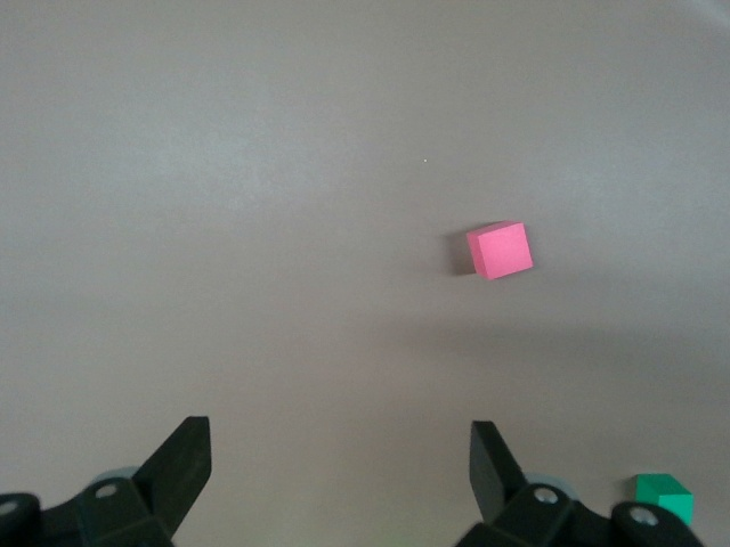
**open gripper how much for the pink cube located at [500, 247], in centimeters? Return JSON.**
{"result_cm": 6.9}

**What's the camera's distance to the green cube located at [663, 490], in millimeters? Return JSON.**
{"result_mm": 637}

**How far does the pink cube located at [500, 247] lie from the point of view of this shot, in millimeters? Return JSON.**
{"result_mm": 554}

